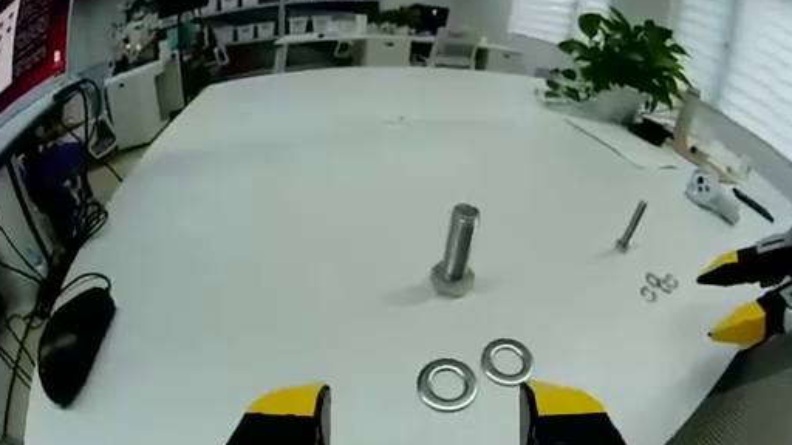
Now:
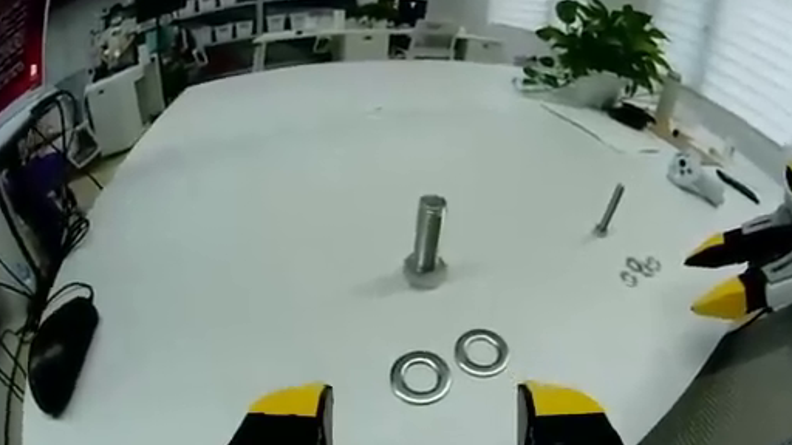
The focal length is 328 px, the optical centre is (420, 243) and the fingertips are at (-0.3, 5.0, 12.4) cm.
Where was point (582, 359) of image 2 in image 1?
[600, 372]
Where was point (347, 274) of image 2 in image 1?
[373, 280]
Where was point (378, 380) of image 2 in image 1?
[404, 386]
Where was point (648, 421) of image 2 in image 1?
[661, 436]
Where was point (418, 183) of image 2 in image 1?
[442, 190]
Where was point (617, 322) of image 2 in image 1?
[635, 337]
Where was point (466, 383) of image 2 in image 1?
[492, 392]
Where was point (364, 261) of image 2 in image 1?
[390, 270]
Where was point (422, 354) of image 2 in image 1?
[449, 361]
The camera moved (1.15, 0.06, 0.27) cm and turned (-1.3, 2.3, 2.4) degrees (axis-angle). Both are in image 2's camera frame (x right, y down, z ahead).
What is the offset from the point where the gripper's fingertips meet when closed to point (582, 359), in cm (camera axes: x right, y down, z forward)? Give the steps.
In image 1: (600, 372)
Lens distortion: too large to triangulate
Depth ≈ 20.3 cm
Right of the camera ≈ 11.6 cm
Down from the camera ≈ 8.3 cm
From the fingertips = (right, down, depth) - fingertips = (11.6, 8.3, 20.3) - (-0.3, 5.0, 12.4) = (11.9, 3.3, 7.9) cm
Is that point where the fingertips would close? no
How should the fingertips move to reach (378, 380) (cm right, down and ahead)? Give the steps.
In image 1: (404, 386)
Lens distortion: too large to triangulate
Depth ≈ 18.5 cm
Right of the camera ≈ -2.5 cm
Down from the camera ≈ 8.3 cm
From the fingertips = (right, down, depth) - fingertips = (-2.5, 8.3, 18.5) - (-0.3, 5.0, 12.4) = (-2.2, 3.3, 6.1) cm
Is that point where the fingertips would close? no
